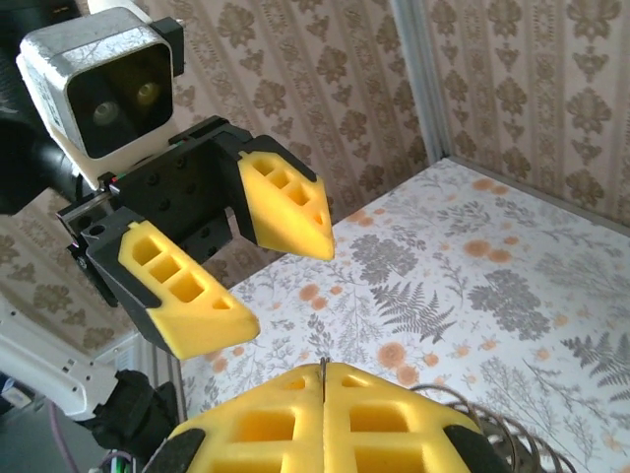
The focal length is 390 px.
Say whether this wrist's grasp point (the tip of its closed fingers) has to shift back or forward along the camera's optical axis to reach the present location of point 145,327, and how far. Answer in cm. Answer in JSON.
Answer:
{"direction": "forward", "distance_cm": 6.6}

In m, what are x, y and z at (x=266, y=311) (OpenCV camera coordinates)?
(-0.097, 0.143, 0.727)

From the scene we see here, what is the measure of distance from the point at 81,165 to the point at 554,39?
2.060ft

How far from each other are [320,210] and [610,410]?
0.434m

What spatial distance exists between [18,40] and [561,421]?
0.555m

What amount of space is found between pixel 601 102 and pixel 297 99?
1.652 feet

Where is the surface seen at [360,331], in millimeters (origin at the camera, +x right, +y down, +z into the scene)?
(68, 151, 610)

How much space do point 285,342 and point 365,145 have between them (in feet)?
1.553

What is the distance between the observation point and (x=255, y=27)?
2.230ft

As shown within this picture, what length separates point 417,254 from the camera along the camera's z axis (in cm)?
68.9

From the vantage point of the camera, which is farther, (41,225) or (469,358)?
(41,225)

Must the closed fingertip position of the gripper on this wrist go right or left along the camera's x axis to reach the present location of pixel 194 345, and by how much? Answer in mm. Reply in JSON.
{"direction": "left", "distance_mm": 49}

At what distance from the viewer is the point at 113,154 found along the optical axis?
17.3 cm

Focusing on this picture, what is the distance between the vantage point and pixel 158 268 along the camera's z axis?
14.8 cm

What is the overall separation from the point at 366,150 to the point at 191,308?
30.99 inches

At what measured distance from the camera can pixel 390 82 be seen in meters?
0.825

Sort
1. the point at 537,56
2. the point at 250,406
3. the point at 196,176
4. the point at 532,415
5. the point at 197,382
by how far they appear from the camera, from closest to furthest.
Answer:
the point at 250,406 < the point at 196,176 < the point at 532,415 < the point at 537,56 < the point at 197,382

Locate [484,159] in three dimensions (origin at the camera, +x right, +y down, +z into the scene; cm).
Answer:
(36.1, -16.6, 82.7)

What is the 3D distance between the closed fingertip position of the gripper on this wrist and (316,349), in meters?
0.543

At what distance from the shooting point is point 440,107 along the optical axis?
2.825 feet

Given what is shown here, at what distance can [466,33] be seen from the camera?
0.679 meters

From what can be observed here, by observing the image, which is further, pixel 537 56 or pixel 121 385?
pixel 537 56

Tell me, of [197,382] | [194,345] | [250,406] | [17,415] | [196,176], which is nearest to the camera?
[250,406]

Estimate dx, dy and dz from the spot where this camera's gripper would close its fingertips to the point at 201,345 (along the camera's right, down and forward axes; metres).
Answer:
(-0.047, 0.007, 0.056)

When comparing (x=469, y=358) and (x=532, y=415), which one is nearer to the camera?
(x=532, y=415)

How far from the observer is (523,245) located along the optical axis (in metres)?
0.616

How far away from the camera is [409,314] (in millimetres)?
599
